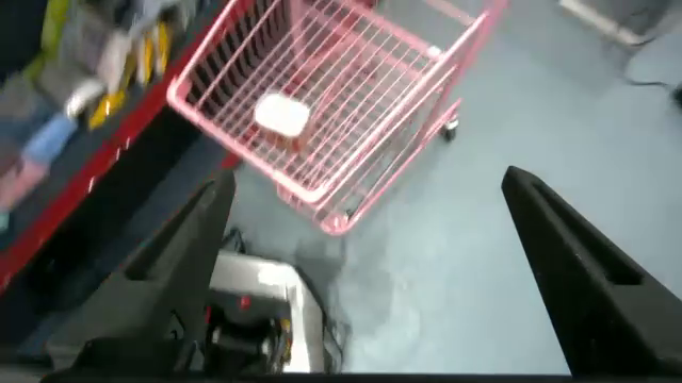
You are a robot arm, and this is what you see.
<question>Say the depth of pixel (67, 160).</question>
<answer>Roughly 32.2 inches.</answer>
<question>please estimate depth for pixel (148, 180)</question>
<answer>Close to 46.5 inches.</answer>
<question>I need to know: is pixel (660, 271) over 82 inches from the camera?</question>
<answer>no</answer>
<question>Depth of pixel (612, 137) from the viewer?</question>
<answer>Depth: 47.6 inches.</answer>
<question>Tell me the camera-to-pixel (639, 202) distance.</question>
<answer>It's roughly 46.0 inches from the lens.</answer>
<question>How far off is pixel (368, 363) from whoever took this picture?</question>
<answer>I'd estimate 45.2 inches.</answer>
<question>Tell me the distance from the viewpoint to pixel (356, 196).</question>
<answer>It's roughly 48.1 inches from the lens.</answer>
